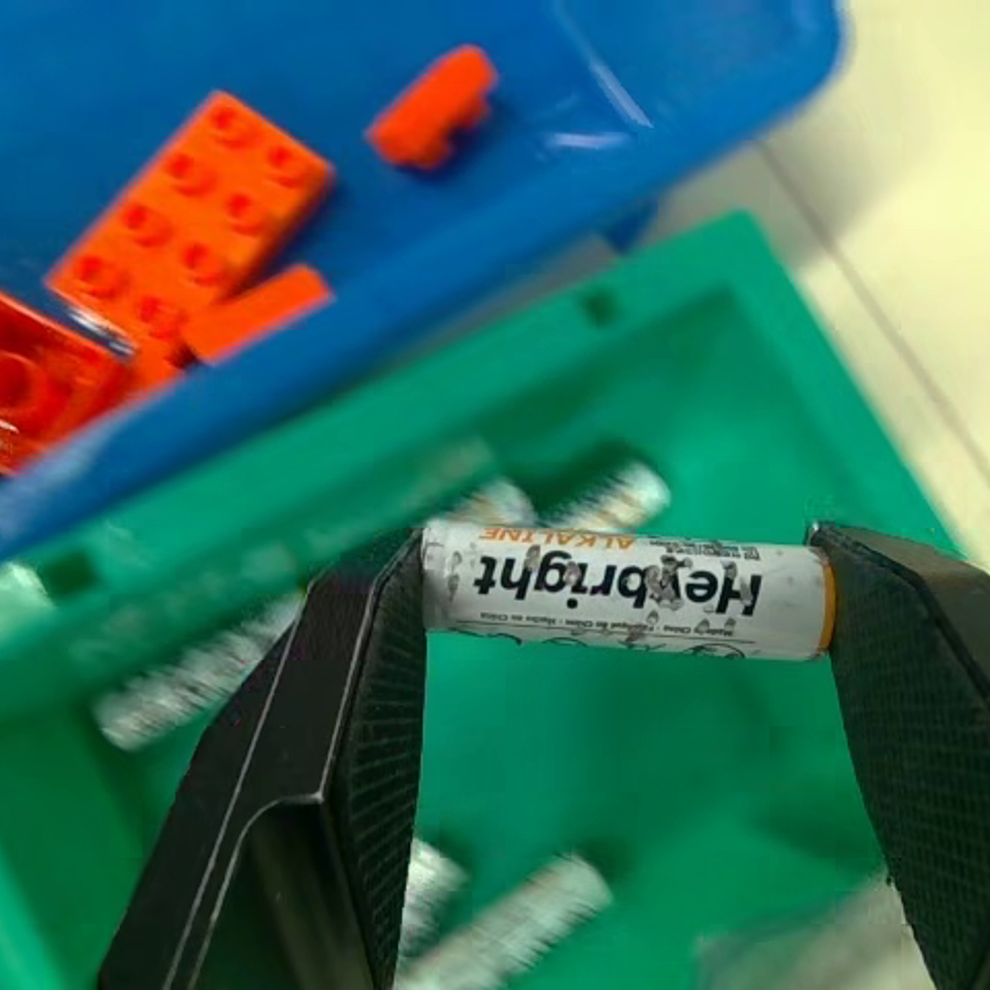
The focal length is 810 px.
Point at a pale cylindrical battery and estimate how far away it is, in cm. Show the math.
Pixel: (520, 582)
Edges: (426, 576), (832, 606)
Apparent size = sqrt((832 - 426)**2 + (606 - 576)**2) = 407 px
Real size ~ 4.7 cm
Distance = focal length * real size / apparent size = 810 * 4.7 / 407 = 9.4 cm
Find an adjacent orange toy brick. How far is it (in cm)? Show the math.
Pixel: (411, 135)
Edges: (412, 84), (460, 129)
Apparent size = sqrt((460 - 412)**2 + (129 - 84)**2) = 66 px
Real size ~ 1.6 cm
Distance = focal length * real size / apparent size = 810 * 1.6 / 66 = 19.6 cm
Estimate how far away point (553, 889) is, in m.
0.17
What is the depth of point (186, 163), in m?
0.19
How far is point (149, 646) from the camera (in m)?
0.15
